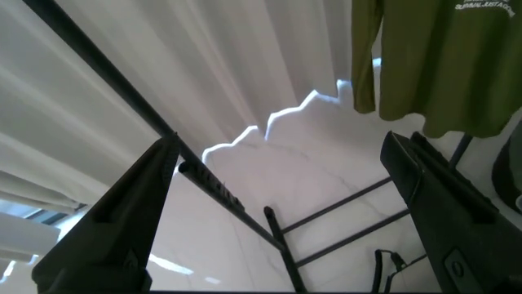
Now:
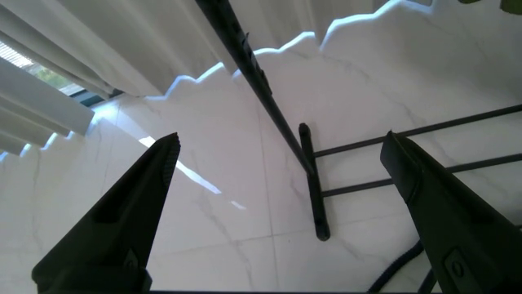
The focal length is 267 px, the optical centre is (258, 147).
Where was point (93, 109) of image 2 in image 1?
[57, 226]
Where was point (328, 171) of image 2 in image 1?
[296, 243]
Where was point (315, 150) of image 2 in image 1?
[281, 228]
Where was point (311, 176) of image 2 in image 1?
[283, 252]
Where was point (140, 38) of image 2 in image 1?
[108, 157]
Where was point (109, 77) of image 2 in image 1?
[77, 195]
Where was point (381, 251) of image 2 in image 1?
out of view
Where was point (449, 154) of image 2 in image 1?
[379, 210]
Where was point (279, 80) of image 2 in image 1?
[237, 170]
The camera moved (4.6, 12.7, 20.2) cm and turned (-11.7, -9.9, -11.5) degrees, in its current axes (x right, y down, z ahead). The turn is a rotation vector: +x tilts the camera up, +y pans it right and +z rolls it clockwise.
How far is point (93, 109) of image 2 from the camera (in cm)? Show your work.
In image 1: (57, 226)
Lens distortion: small
Without the rotation = (57, 226) rotated by (11.7, 9.9, 11.5) degrees = (120, 133)
Parallax in x = 120 - 93 = 27 px
Pixels from centre = 120 - 258 = -138 px
Depth = (focal length * move right - pixels from centre * move ahead) / parallax = (267 * 4.6 - (-138) * 20.2) / 27 = (1228.2 - (-2787.6)) / 27 = 4015.8 / 27 = 148.7 cm
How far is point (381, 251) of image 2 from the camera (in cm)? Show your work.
In image 1: out of view, so can't triangulate
Depth ~ 73.1 cm
